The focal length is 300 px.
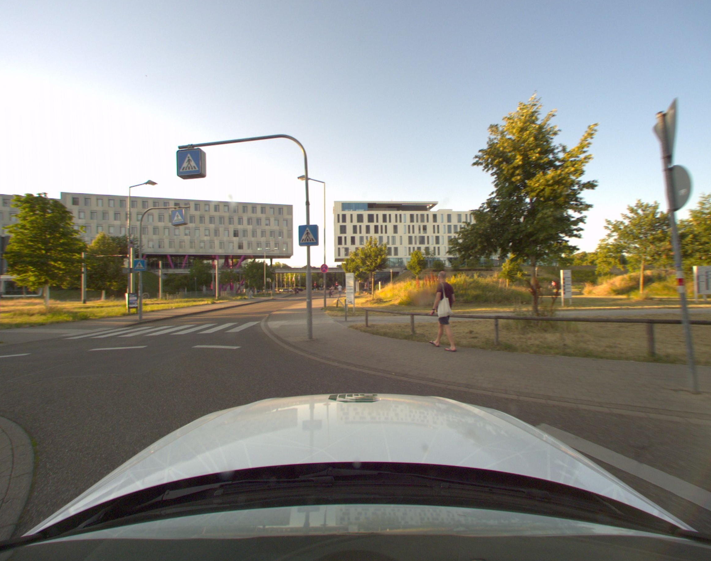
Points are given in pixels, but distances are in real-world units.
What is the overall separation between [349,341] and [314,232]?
128 inches

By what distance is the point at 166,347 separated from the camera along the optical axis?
27.7 feet

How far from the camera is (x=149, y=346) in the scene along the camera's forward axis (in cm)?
868

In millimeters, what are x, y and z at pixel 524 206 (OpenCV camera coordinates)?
(4797, -2069, 8643)

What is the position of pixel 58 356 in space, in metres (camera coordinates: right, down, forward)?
(-7.79, 1.97, 7.63)

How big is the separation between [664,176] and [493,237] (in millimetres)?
5125

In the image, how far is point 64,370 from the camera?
615 centimetres

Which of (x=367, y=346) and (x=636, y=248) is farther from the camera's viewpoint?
(x=636, y=248)

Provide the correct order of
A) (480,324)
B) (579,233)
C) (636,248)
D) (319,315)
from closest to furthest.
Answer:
(579,233) < (480,324) < (319,315) < (636,248)

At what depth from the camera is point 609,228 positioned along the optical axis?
22397mm

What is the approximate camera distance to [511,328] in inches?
346

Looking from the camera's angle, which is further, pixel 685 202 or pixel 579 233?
pixel 579 233

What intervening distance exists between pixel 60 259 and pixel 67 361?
19.0m

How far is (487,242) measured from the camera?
9.02m

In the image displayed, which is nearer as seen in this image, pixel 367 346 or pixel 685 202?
pixel 685 202

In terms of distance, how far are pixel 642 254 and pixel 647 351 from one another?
65.0ft

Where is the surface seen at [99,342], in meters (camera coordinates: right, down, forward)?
(-8.75, 2.09, 9.97)

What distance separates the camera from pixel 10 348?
31.1ft

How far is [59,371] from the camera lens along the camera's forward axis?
6.06 m

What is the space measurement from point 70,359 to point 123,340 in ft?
10.1

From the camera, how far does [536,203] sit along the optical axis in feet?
28.2

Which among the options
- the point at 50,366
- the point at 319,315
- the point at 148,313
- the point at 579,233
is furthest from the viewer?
the point at 148,313

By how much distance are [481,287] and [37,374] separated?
21.1 m
